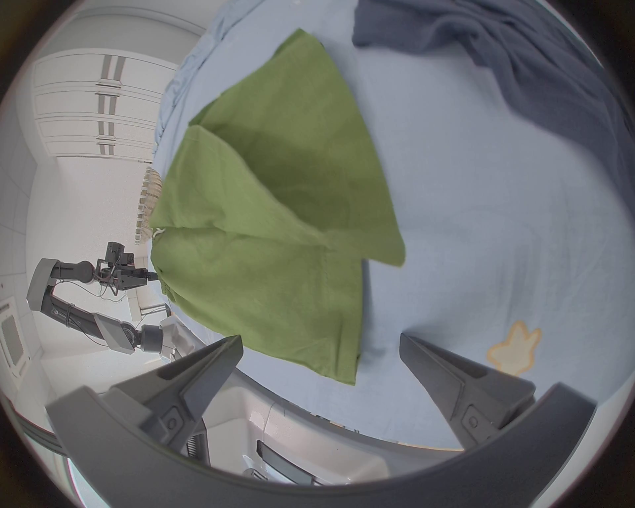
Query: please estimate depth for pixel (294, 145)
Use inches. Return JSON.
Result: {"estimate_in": 4.3}
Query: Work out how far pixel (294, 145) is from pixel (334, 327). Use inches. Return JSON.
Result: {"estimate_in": 5.0}
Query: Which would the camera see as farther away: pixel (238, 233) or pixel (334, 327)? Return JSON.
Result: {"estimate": "pixel (238, 233)"}
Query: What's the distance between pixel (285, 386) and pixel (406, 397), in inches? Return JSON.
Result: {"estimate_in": 4.7}
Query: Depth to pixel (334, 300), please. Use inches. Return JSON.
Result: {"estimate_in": 4.1}
